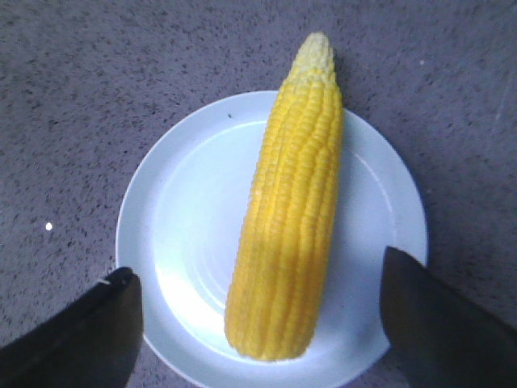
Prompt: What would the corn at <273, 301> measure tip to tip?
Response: About 7.1 inches.

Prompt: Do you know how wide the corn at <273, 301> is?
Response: roughly 1.8 inches

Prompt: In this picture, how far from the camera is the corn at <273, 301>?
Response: Roughly 8.0 inches.

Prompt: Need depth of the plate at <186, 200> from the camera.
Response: Close to 10.3 inches.

